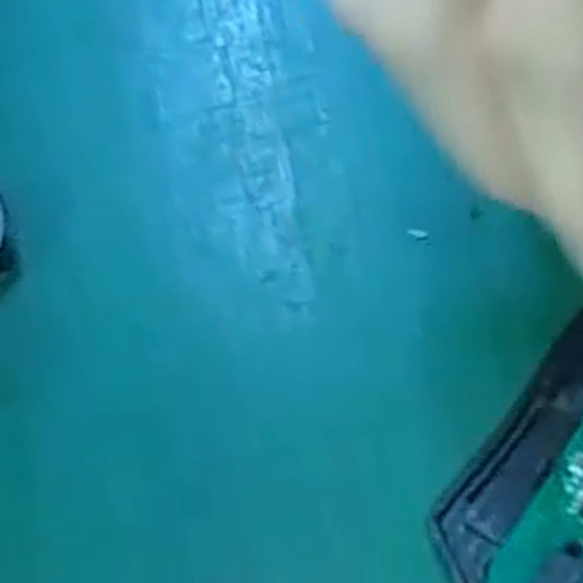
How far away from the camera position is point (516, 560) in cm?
17.9

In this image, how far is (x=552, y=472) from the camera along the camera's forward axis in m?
0.186

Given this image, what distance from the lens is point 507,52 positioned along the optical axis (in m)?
0.156

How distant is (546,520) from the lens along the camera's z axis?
0.598ft

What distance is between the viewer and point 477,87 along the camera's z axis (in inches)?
6.43

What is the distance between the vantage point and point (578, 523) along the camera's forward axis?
0.595ft
